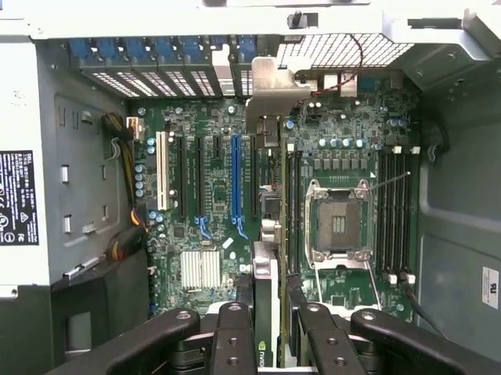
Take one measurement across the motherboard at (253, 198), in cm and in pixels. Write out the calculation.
Physical size: about 32.2 cm
Opposite edges: (136, 198), (416, 198)
Apparent size = 416 - 136 = 280 px
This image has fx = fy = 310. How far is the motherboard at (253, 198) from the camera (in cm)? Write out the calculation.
Distance = focal length * physical size / apparent size = 310 * 32.2 / 280 = 35.6 cm
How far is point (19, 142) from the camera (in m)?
0.20
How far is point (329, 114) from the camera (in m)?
0.35
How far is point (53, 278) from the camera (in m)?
0.22
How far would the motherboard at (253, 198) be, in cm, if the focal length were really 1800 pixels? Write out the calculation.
Distance = focal length * physical size / apparent size = 1800 * 32.2 / 280 = 207.0 cm
